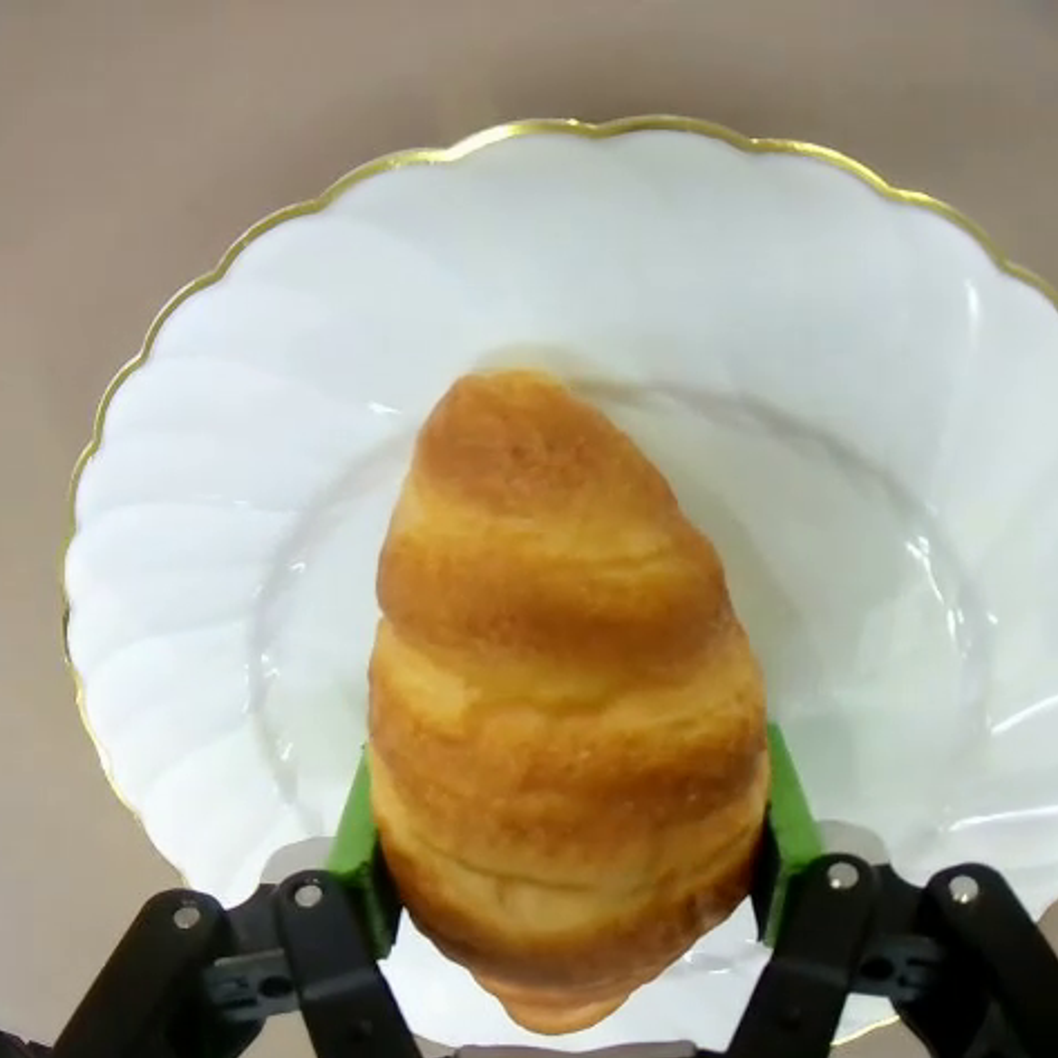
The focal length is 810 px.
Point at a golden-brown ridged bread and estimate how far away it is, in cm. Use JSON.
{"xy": [571, 748], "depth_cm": 9.5}
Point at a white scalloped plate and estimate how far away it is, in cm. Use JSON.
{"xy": [909, 459], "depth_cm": 11.0}
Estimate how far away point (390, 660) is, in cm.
10.4
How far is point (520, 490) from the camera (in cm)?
9.9
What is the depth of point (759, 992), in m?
0.081
